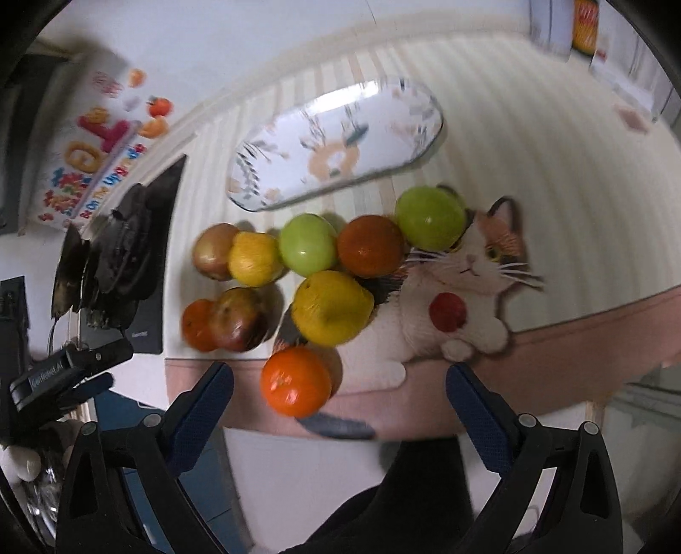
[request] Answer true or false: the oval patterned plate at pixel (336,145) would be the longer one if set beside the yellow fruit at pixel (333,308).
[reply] true
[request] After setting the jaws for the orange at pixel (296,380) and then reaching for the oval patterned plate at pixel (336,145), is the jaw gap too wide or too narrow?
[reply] too narrow
